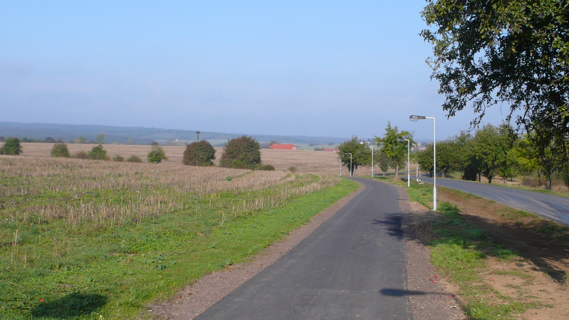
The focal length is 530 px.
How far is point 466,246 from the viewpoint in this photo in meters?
15.4

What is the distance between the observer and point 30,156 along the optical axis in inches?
3004

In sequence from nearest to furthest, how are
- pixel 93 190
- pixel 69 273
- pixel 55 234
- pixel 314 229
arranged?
pixel 69 273, pixel 55 234, pixel 314 229, pixel 93 190

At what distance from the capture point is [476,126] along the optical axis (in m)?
11.2

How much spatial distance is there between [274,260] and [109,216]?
8.68 m

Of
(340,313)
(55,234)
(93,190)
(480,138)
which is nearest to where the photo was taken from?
(340,313)

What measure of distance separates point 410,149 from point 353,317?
61172 millimetres

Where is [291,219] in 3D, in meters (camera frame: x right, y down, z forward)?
(0.28, 2.50, 22.07)

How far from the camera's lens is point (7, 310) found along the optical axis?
776cm

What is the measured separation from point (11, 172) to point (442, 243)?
3716 centimetres

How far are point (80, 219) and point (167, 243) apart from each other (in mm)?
4814

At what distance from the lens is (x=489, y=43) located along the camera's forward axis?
9.63 metres

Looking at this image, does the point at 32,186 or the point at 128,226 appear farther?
the point at 32,186

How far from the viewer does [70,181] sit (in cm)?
3577

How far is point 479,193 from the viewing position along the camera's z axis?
139 feet

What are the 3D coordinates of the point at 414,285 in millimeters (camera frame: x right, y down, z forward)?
(2654, 2565, 10648)

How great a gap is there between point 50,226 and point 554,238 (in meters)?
16.3

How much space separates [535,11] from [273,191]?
28.1 metres

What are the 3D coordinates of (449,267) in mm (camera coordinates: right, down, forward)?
(3972, 2601, 12543)

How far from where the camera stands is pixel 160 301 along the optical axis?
9149 millimetres

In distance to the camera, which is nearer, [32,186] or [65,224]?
[65,224]

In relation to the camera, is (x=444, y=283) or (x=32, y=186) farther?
(x=32, y=186)

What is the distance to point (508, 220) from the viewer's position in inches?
944
